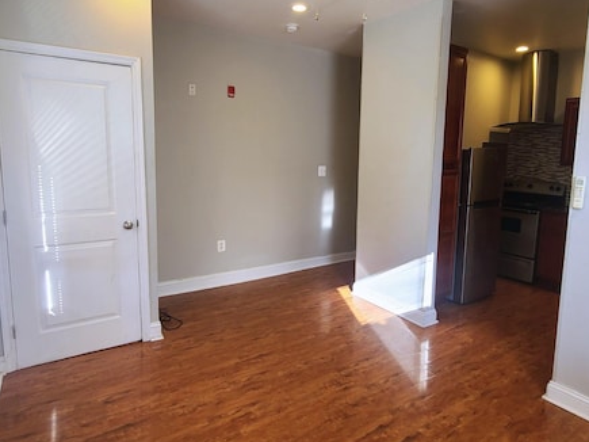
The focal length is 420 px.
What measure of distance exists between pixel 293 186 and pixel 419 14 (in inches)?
85.7

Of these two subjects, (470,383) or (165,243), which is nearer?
(470,383)

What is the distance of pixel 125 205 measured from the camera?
2.90 meters

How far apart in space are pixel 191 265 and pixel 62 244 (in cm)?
150

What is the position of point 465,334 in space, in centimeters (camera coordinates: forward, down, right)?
(314, 87, 131)

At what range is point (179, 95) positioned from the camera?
152 inches

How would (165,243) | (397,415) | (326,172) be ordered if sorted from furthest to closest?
(326,172) > (165,243) > (397,415)

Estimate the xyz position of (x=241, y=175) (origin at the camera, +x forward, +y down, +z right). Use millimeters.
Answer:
(4323, -464, -529)

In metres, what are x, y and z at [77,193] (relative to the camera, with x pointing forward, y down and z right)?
(2.76, -0.18, -1.37)

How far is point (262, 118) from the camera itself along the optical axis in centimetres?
435

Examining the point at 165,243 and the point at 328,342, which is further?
the point at 165,243

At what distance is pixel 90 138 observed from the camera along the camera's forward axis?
274 cm

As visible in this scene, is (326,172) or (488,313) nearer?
(488,313)

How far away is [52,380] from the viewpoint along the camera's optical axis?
2602 mm

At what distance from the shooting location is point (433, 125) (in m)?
3.12

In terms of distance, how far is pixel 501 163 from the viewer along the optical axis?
3.79 metres

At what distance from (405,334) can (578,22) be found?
3.01 meters

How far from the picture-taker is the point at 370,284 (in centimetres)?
388

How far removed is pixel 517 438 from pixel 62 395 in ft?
7.91

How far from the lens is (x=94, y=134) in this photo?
2.75 meters

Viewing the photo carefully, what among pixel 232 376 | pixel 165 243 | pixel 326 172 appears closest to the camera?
pixel 232 376

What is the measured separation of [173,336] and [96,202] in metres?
1.10

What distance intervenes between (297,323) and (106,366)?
1374mm
